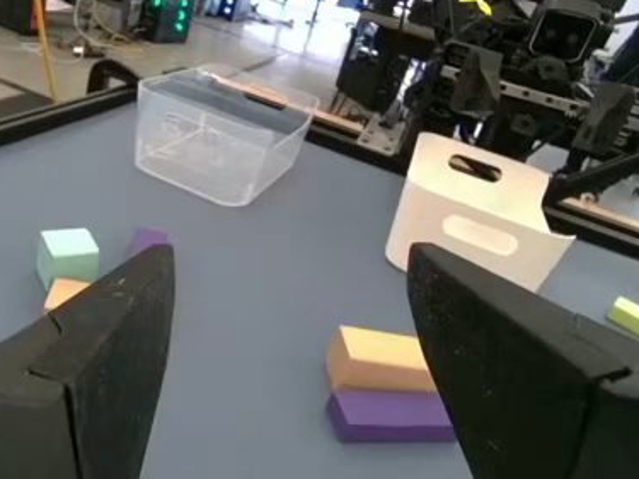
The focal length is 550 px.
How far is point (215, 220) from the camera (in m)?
0.482
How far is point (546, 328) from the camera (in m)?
0.069
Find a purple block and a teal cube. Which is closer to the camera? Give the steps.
Purple block: at (374, 416), depth ≈ 29.6 cm
Teal cube: at (67, 246), depth ≈ 34.7 cm
Depths: 29.6 < 34.7
Closer: purple block
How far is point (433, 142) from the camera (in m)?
0.601
